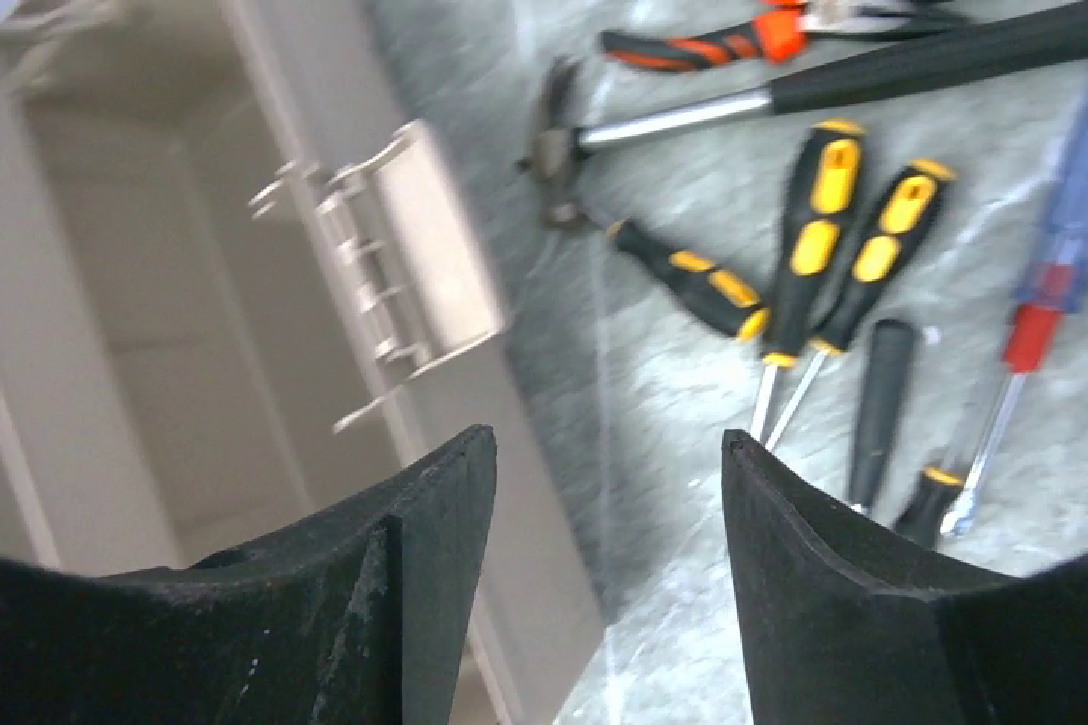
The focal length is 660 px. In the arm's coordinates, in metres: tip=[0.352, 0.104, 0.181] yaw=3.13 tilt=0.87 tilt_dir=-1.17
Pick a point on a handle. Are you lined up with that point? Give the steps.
Handle: at (718, 298)
Spot straight below the gripper: (776, 369)
Error right in the picture: about -0.020 m
Error up in the picture: about 0.033 m
Picture right, in the arm's axes = (cos(yaw), sin(yaw)) = (cos(3.13), sin(3.13)) = (-1.000, 0.012)
Picture up, in the arm's axes = (-sin(yaw), cos(yaw)) = (-0.012, -1.000)
Move = error right * picture right + error up * picture up = -0.020 * (-1.000, 0.012) + 0.033 * (-0.012, -1.000) = (0.020, -0.033) m
Target = tip + move = (0.352, 0.104) + (0.020, -0.033) = (0.372, 0.071) m
Length of the move = sqrt(0.020^2 + (-0.033)^2) = 0.039 m
Lined up (within 0.02 m)? 0.039 >= 0.02, so no
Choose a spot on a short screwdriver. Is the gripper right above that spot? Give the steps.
Short screwdriver: at (819, 188)
Spot straight below the gripper: (776, 369)
Error right in the picture: about 0.022 m
Error up in the picture: about 0.077 m
Picture right, in the arm's axes = (cos(yaw), sin(yaw)) = (cos(3.13), sin(3.13)) = (-1.000, 0.012)
Picture up, in the arm's axes = (-sin(yaw), cos(yaw)) = (-0.012, -1.000)
Move = error right * picture right + error up * picture up = 0.022 * (-1.000, 0.012) + 0.077 * (-0.012, -1.000) = (-0.023, -0.077) m
Target = tip + move = (0.352, 0.104) + (-0.023, -0.077) = (0.329, 0.027) m
Length of the move = sqrt((-0.023)^2 + (-0.077)^2) = 0.080 m
Lined up (within 0.02 m)? 0.080 >= 0.02, so no
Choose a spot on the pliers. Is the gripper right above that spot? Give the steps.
Pliers: at (771, 38)
Spot straight below the gripper: (776, 369)
Error right in the picture: about -0.001 m
Error up in the picture: about 0.141 m
Picture right, in the arm's axes = (cos(yaw), sin(yaw)) = (cos(3.13), sin(3.13)) = (-1.000, 0.012)
Picture up, in the arm's axes = (-sin(yaw), cos(yaw)) = (-0.012, -1.000)
Move = error right * picture right + error up * picture up = -0.001 * (-1.000, 0.012) + 0.141 * (-0.012, -1.000) = (-0.001, -0.141) m
Target = tip + move = (0.352, 0.104) + (-0.001, -0.141) = (0.351, -0.037) m
Length of the move = sqrt((-0.001)^2 + (-0.141)^2) = 0.141 m
Lined up (within 0.02 m)? 0.141 >= 0.02, so no
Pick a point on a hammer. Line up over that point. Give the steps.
Hammer: at (1064, 33)
Spot straight below the gripper: (776, 369)
Error right in the picture: about 0.106 m
Error up in the picture: about 0.129 m
Picture right, in the arm's axes = (cos(yaw), sin(yaw)) = (cos(3.13), sin(3.13)) = (-1.000, 0.012)
Picture up, in the arm's axes = (-sin(yaw), cos(yaw)) = (-0.012, -1.000)
Move = error right * picture right + error up * picture up = 0.106 * (-1.000, 0.012) + 0.129 * (-0.012, -1.000) = (-0.108, -0.128) m
Target = tip + move = (0.352, 0.104) + (-0.108, -0.128) = (0.244, -0.024) m
Length of the move = sqrt((-0.108)^2 + (-0.128)^2) = 0.167 m
Lined up before moving (within 0.02 m)? 0.167 >= 0.02, so no
